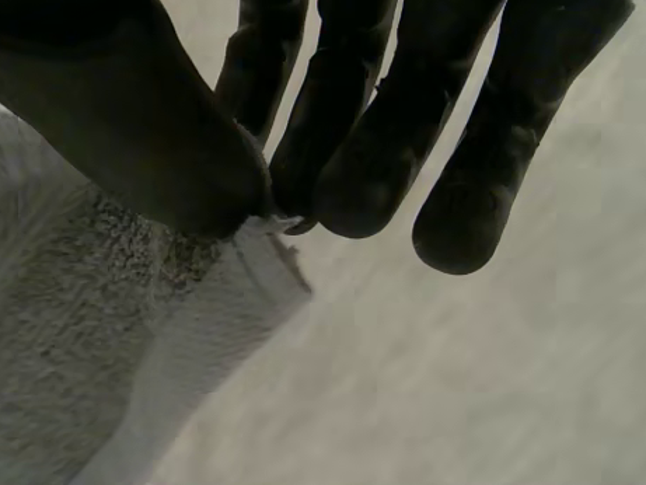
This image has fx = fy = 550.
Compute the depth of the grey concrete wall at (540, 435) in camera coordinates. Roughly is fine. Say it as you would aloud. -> Fifty-five centimetres.
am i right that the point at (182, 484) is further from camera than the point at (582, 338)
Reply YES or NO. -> YES.
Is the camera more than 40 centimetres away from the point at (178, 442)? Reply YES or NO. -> YES.
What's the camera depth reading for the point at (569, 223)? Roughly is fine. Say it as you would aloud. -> Fifty-eight centimetres.
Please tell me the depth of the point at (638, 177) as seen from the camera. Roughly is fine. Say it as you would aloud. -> Fifty-six centimetres.
